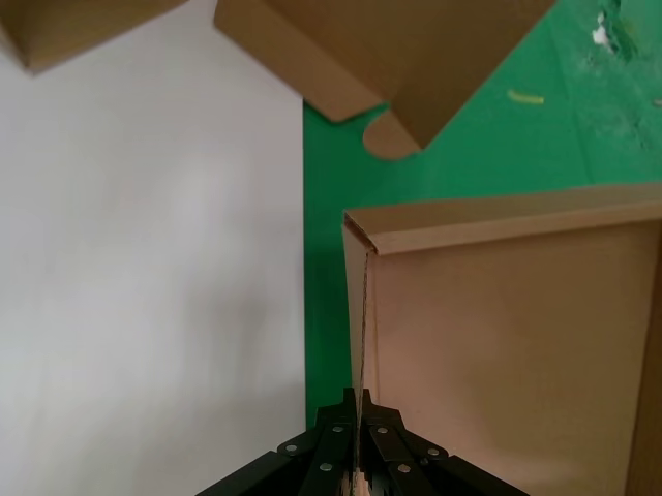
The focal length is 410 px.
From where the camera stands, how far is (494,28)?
0.240 metres

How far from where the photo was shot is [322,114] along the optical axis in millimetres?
332

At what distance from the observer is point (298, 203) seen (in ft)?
0.987

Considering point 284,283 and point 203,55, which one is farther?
point 203,55

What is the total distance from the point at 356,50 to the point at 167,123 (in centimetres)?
15.5

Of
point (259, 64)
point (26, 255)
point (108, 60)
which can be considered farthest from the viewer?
point (259, 64)

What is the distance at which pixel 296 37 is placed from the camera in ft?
1.094

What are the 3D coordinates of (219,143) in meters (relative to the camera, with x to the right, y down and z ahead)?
(-0.083, -0.078, 0.294)

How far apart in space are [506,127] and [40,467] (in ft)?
1.468

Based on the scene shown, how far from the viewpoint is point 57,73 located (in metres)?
0.269

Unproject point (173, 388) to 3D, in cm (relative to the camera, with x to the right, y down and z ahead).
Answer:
(-9.4, 8.1, 23.7)

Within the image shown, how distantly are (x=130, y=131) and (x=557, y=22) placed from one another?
0.503 metres

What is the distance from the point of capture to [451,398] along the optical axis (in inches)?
7.61

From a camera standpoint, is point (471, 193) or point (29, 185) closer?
point (29, 185)

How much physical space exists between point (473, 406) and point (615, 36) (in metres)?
0.560

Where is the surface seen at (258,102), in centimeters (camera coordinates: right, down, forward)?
(-5.9, -11.6, 31.6)

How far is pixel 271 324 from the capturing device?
268 mm

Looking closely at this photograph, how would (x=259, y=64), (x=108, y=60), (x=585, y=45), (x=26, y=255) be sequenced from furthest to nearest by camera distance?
(x=585, y=45) → (x=259, y=64) → (x=108, y=60) → (x=26, y=255)

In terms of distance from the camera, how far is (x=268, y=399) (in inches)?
9.98

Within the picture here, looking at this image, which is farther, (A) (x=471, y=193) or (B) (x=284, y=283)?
(A) (x=471, y=193)

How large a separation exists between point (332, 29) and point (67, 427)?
12.58 inches

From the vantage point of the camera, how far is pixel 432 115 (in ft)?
1.018

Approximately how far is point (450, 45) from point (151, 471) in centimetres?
31.7
